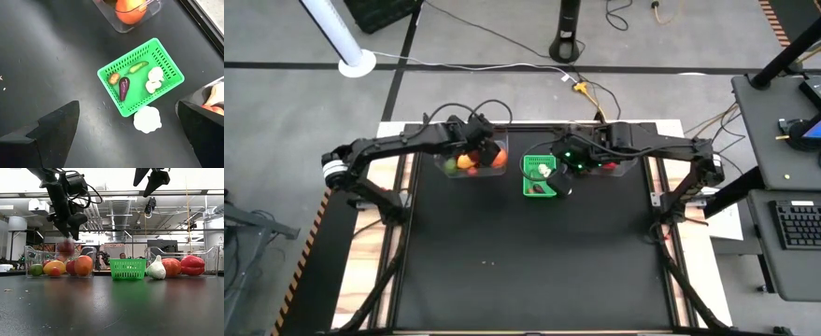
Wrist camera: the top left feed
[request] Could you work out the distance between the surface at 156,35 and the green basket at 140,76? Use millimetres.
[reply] ~120 millimeters
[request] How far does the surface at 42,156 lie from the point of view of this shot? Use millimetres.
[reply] ~63 millimeters
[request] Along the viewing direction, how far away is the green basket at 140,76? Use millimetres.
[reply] ~372 millimeters
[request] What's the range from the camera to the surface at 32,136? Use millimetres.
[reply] ~61 millimeters
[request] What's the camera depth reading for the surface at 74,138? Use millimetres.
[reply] ~359 millimeters
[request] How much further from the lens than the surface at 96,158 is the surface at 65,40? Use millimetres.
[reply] ~54 millimeters
